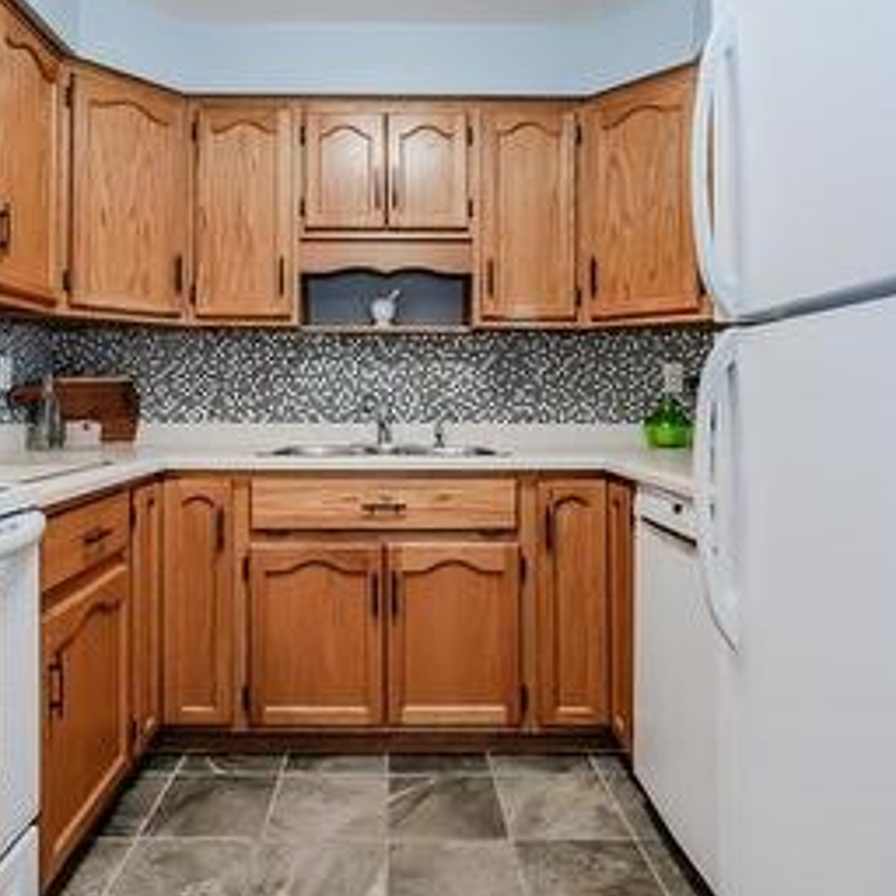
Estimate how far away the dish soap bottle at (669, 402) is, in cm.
295.3
